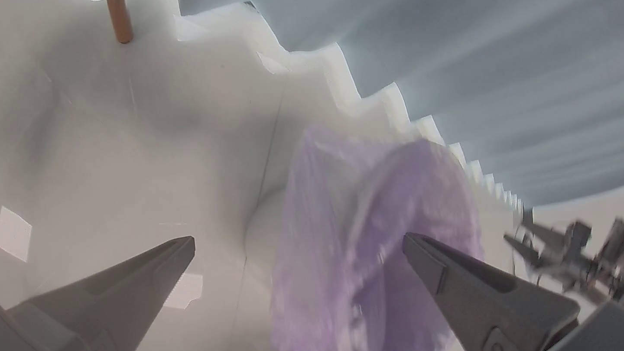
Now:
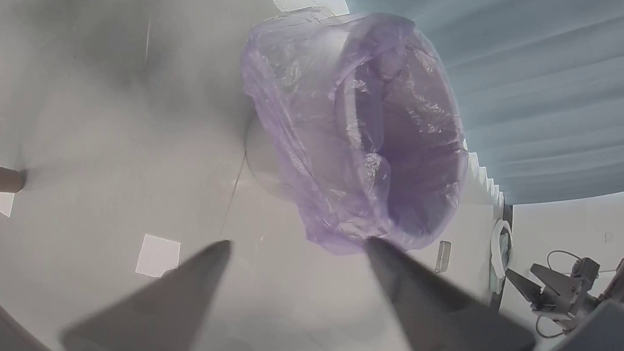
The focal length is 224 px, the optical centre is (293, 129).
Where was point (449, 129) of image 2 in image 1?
[464, 227]
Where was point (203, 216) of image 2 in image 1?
[214, 323]
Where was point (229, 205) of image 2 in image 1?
[238, 308]
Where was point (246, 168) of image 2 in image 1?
[250, 270]
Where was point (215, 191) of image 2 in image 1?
[222, 299]
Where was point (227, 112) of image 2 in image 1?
[223, 216]
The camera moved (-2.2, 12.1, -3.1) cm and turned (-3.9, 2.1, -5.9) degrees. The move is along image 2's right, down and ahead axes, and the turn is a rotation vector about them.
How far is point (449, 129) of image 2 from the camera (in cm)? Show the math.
In image 1: (464, 227)
Lens distortion: too large to triangulate
Depth by eye: about 25.9 cm
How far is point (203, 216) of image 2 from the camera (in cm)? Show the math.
In image 1: (214, 323)
Lens distortion: too large to triangulate
Depth by eye: about 28.6 cm
